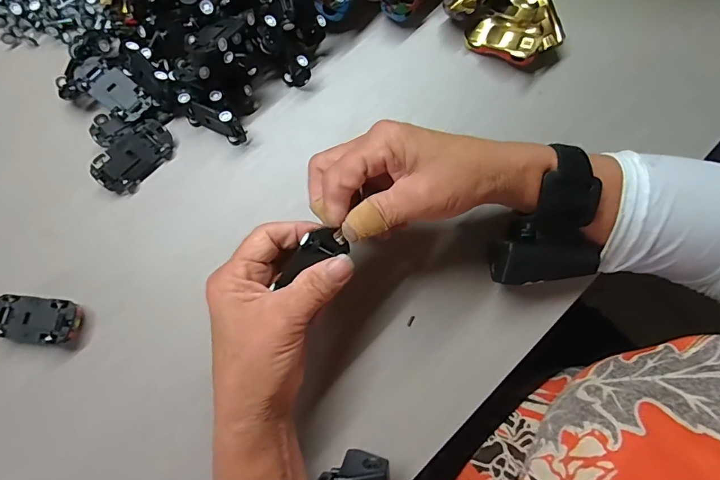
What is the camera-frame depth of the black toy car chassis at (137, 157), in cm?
34.4
